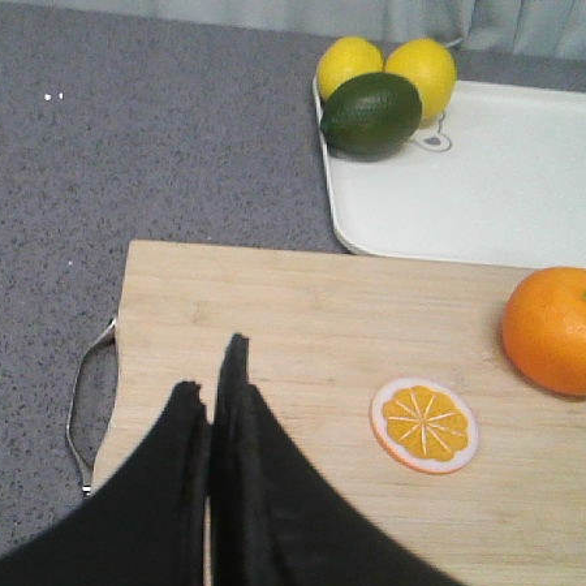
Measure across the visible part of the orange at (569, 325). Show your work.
True size ≈ 7.2 cm
Endpoints: (569, 267), (569, 395)
Apparent size = 395 − 267 = 128 px
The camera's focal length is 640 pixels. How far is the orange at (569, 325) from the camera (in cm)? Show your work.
Depth = focal length × true size / apparent size = 640 × 7.2 / 128 = 36.0 cm
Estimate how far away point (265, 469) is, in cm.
8.8
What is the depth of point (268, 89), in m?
0.611
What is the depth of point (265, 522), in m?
0.074
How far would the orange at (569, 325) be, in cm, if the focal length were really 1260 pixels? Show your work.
Depth = focal length × true size / apparent size = 1260 × 7.2 / 128 = 70.9 cm
